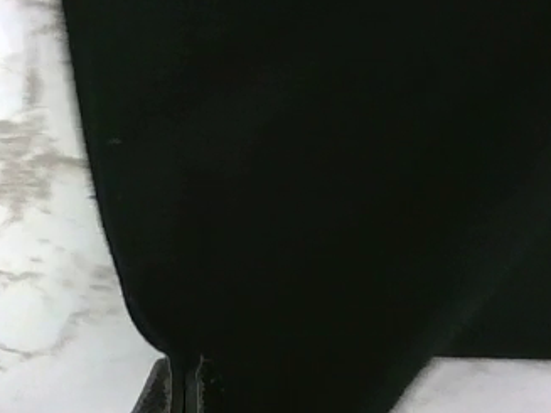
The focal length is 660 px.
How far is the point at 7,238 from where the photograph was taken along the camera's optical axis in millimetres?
145

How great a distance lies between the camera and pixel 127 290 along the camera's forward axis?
0.157 metres

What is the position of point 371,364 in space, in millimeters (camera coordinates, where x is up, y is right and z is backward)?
(-43, 26, -181)

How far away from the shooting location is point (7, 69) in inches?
5.09

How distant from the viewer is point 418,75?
148 mm

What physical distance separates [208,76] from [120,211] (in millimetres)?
36

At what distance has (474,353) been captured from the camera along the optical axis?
19.3 cm

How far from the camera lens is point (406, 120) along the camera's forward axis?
152 mm

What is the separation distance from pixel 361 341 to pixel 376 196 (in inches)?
1.65

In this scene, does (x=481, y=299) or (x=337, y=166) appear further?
(x=481, y=299)

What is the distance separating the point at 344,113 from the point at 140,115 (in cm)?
4.4

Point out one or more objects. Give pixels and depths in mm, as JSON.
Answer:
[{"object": "cloth", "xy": [400, 130], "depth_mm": 152}]

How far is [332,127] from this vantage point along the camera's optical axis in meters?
0.149

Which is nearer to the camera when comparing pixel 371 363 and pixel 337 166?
pixel 337 166

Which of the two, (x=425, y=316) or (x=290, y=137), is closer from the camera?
(x=290, y=137)

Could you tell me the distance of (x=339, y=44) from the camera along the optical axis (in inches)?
5.55

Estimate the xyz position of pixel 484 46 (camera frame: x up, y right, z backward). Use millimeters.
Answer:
(33, 43, -148)

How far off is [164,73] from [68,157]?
0.028m
